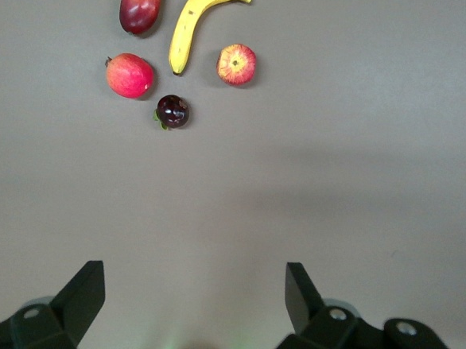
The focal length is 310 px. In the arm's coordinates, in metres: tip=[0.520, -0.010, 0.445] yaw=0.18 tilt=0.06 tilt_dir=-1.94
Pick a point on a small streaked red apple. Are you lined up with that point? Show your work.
Small streaked red apple: pixel (237, 59)
Going straight down, the gripper lands at: (216, 160)
Error right in the image ≈ 0.040 m
Error up in the image ≈ 0.182 m
Image right, in the arm's axes = (cos(yaw), sin(yaw)) = (cos(0.18), sin(0.18)) = (0.984, 0.179)
Image up, in the arm's axes = (-sin(yaw), cos(yaw)) = (-0.179, 0.984)
Move = error right × image right + error up × image up = 0.040 × (0.984, 0.179) + 0.182 × (-0.179, 0.984) = (0.007, 0.186) m
New position = tip + move = (0.520, -0.010) + (0.007, 0.186) = (0.527, 0.176) m
Distance to move = √(0.007² + 0.186²) = 0.186 m
Lined up (within 0.02 m)? 0.186 ≥ 0.02, so no
